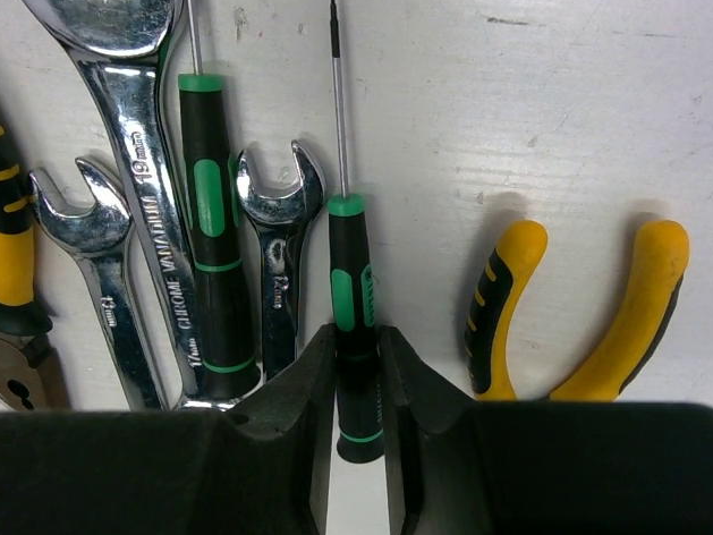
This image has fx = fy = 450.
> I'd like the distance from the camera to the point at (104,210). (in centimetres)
About 13.1 centimetres.
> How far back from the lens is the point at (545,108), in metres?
Close to 0.112 metres.
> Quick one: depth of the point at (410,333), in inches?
It's roughly 5.9 inches from the lens.
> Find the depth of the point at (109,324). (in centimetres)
The camera is 15.1 centimetres from the point at (109,324).
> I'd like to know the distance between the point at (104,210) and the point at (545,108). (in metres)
I'd say 0.126 metres.
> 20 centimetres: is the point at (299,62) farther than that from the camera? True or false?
false
